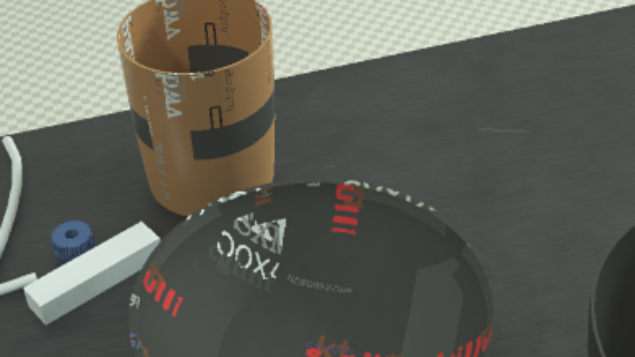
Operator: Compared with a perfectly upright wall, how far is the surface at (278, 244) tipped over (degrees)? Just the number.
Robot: 50
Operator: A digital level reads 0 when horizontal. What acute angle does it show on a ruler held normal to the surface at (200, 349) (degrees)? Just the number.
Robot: 55
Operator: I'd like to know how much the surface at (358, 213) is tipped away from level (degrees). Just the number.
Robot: 53
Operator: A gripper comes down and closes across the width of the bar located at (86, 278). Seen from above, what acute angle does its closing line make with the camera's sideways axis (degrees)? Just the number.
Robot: 50
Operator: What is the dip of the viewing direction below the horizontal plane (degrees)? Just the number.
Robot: 41
